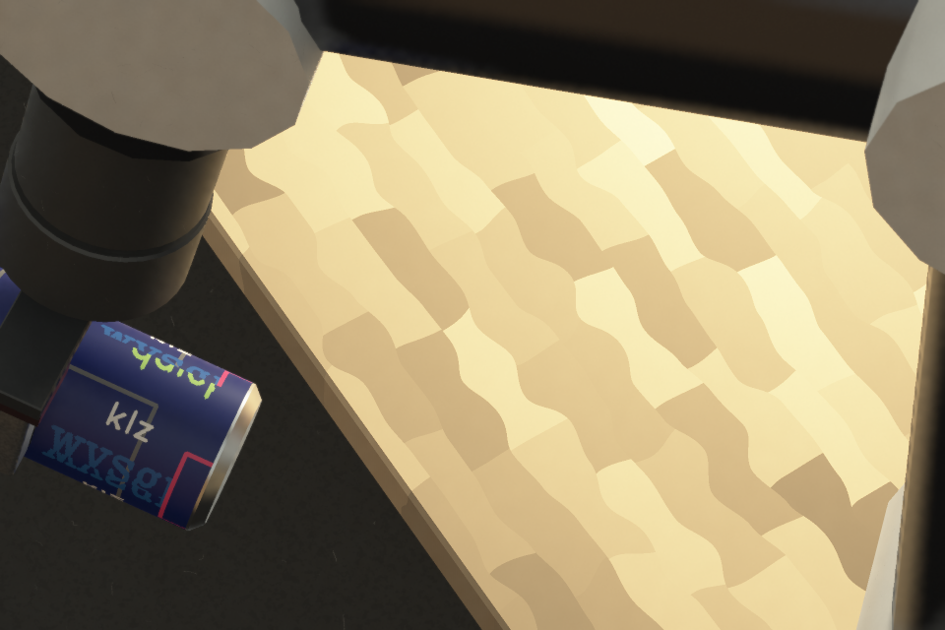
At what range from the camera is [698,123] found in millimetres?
1281

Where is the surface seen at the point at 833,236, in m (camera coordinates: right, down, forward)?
(0.151, -0.033, 1.251)

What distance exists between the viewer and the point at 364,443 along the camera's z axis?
3.965 feet

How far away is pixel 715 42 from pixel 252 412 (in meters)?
0.316

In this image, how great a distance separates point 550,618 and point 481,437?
8.5 cm

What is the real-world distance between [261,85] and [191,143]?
1.65 inches

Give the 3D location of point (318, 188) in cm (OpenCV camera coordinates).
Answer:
(-6.5, -5.4, 126.3)

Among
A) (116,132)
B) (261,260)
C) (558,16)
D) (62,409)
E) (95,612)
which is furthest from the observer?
(95,612)

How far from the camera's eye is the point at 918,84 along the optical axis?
640 millimetres

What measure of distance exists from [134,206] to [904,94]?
29.2cm

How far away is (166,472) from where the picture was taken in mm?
958

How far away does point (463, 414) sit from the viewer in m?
1.205

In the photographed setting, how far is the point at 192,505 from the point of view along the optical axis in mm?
962

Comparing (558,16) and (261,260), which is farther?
(261,260)

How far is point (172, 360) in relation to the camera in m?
0.969

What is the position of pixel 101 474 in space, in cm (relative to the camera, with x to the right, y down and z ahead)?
(-12.0, 5.2, 96.5)

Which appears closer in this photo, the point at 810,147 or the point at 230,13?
the point at 230,13

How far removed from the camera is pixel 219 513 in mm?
2013

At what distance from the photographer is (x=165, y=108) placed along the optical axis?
803 mm

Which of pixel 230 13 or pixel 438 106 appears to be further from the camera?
pixel 438 106

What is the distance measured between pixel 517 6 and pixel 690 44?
47 mm

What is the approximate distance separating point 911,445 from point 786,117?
0.172m

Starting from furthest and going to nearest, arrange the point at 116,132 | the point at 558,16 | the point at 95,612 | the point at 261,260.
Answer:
the point at 95,612 > the point at 261,260 > the point at 116,132 > the point at 558,16
